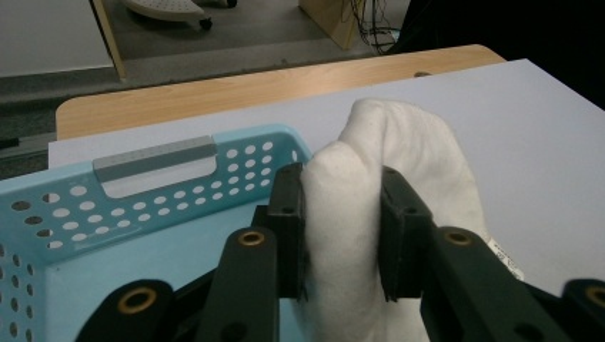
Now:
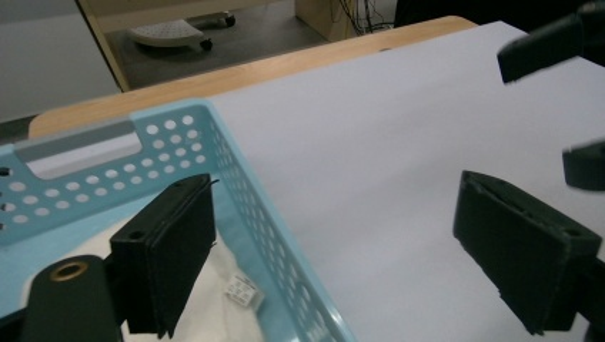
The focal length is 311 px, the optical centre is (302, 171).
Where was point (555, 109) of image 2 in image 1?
[583, 160]
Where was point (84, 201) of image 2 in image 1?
[145, 220]
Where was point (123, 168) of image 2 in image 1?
[192, 190]
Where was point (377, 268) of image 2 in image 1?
hidden
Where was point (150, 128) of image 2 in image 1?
[230, 153]
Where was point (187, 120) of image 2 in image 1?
[267, 146]
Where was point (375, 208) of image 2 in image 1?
hidden
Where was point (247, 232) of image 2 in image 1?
hidden
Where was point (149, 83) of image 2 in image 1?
[141, 56]
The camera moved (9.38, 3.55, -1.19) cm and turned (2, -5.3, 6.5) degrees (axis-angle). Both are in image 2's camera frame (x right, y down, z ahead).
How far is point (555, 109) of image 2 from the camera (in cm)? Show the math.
Match in image 1: (583, 160)
Lens distortion: small
Corrected for the turn = (583, 160) rotated by (-2, 5.3, -6.5) degrees = (636, 134)
Disparity in x = 636 - 555 = 81 px
Pixels from centre = 636 - 302 = 334 px
Depth = (focal length * move right - pixels from centre * move ahead) / disparity = (311 * 9.38 - 334 * (-1.19)) / 81 = (2917.18 - (-397.46)) / 81 = 3314.64 / 81 = 40.9 cm
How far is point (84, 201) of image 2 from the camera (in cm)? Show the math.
Match in image 1: (145, 220)
Lens distortion: small
Corrected for the turn = (145, 220) rotated by (-2, 5.3, -6.5) degrees = (185, 244)
Disparity in x = 185 - 84 = 101 px
Pixels from centre = 185 - 302 = -117 px
Depth = (focal length * move right - pixels from centre * move ahead) / disparity = (311 * 9.38 - (-117) * (-1.19)) / 101 = (2917.18 - 139.23) / 101 = 2777.95 / 101 = 27.5 cm
